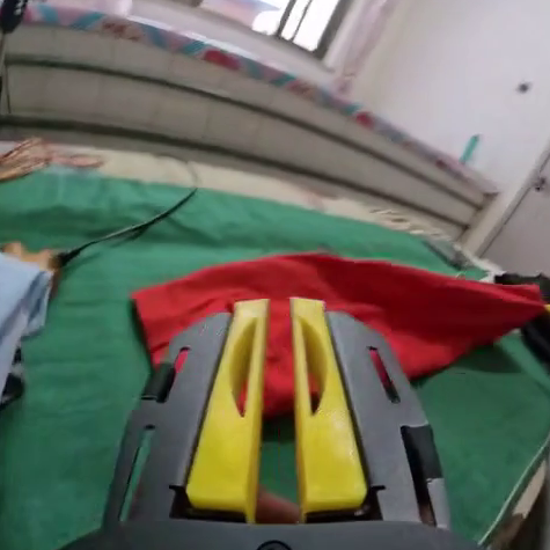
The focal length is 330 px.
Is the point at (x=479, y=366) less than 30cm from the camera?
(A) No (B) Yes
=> A
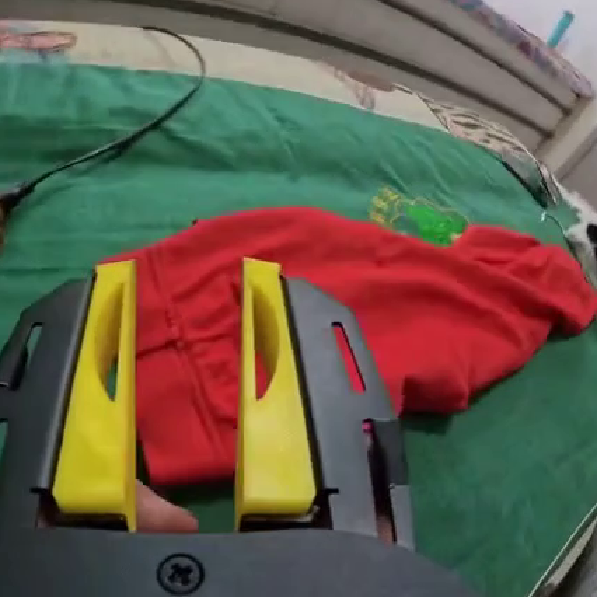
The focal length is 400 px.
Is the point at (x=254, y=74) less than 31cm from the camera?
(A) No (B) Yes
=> A
